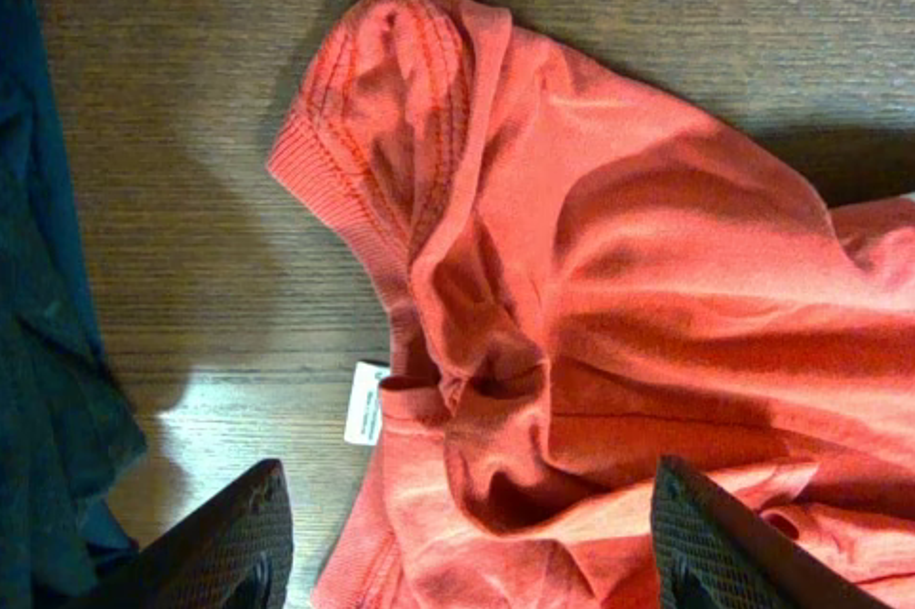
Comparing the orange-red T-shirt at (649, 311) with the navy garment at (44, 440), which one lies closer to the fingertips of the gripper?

The orange-red T-shirt

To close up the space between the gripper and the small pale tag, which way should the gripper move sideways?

Left

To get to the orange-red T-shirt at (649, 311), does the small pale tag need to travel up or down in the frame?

Up

